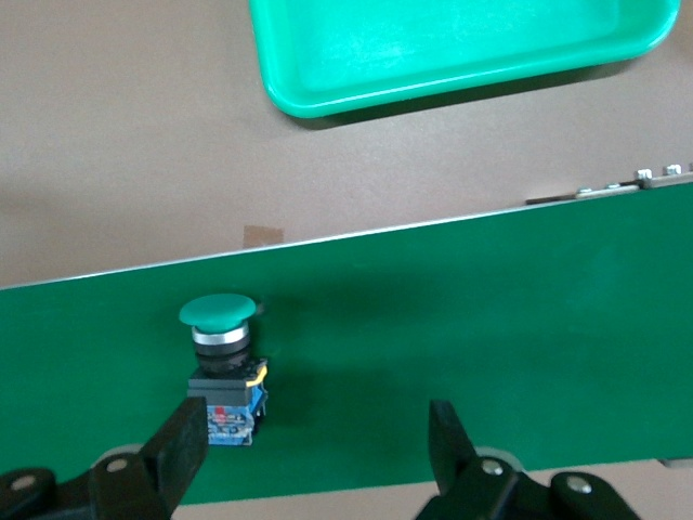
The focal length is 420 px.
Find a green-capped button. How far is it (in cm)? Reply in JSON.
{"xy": [214, 313], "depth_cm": 21.7}
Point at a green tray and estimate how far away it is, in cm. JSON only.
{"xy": [332, 56], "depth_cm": 28.4}
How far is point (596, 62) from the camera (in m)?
0.252
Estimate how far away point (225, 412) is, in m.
0.208
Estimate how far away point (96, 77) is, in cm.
30.0
